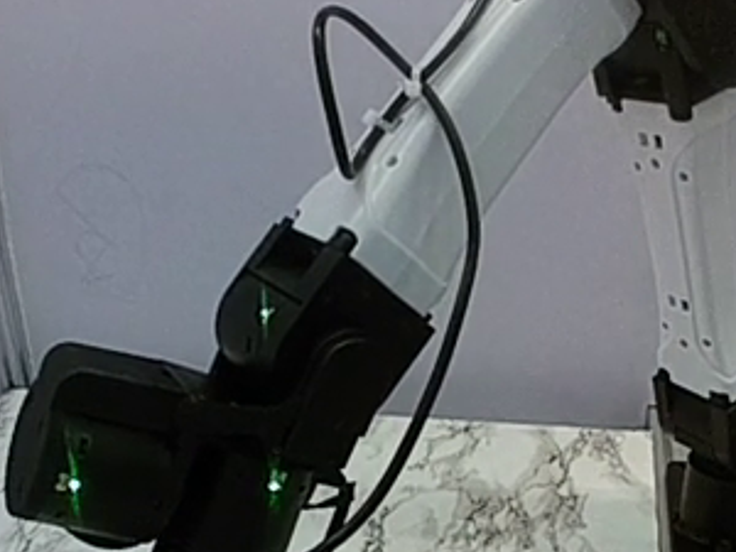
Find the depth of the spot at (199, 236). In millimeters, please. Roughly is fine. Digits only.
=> 851
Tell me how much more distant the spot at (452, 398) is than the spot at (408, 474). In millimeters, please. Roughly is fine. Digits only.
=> 149
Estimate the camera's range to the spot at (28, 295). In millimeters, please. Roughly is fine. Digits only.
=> 937
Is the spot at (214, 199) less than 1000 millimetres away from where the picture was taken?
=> yep
